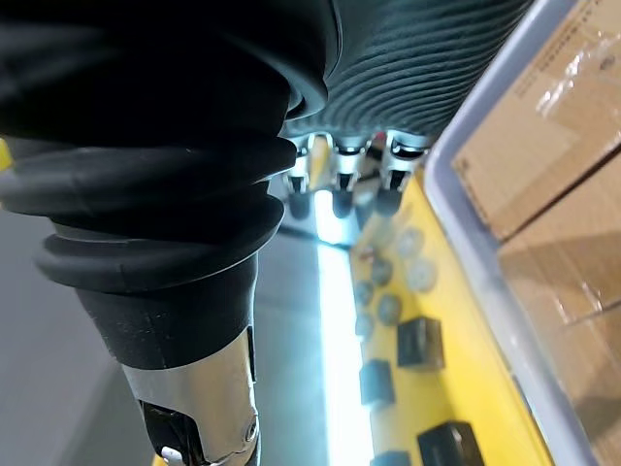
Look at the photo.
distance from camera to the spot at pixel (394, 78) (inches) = 3
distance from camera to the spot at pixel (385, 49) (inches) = 3
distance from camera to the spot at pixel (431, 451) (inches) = 22
